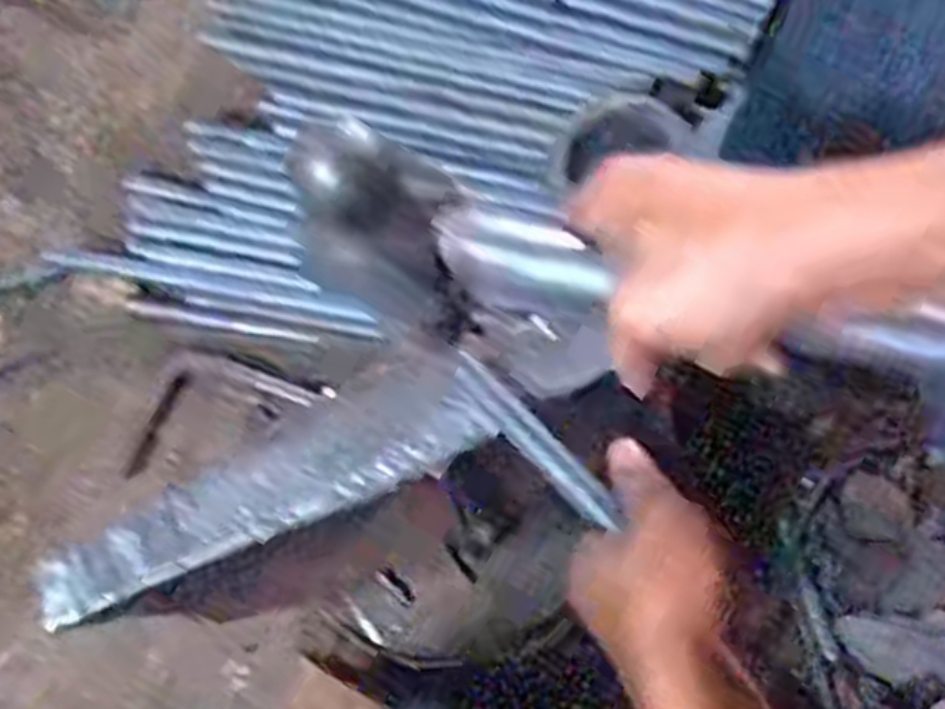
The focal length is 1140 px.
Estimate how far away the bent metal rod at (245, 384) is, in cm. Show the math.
Edge pixels: (122, 470), (324, 384)
Actual size ≈ 16.8 cm
Apparent size = √((324 − 122)² + (470 − 384)²) = 220 px
Depth = focal length × actual size / apparent size = 1140 × 16.8 / 220 = 87.1 cm
